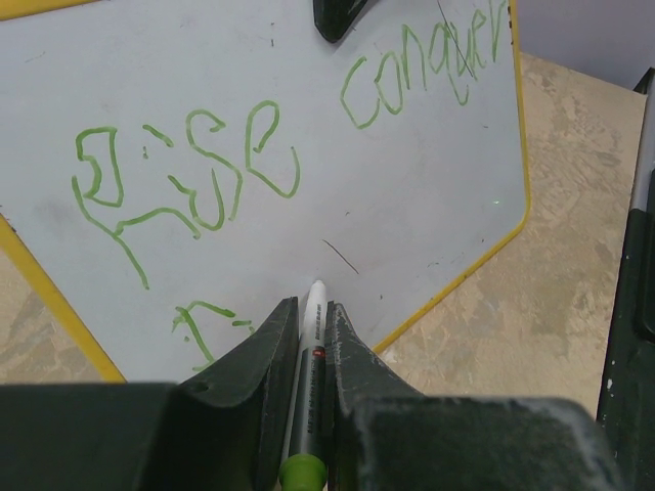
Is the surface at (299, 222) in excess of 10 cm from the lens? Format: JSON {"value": true}
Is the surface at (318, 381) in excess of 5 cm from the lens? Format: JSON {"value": true}
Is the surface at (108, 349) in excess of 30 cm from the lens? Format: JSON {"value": false}
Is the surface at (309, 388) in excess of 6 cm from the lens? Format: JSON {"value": true}
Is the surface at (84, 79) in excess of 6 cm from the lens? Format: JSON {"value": true}
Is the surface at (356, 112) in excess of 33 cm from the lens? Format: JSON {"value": false}
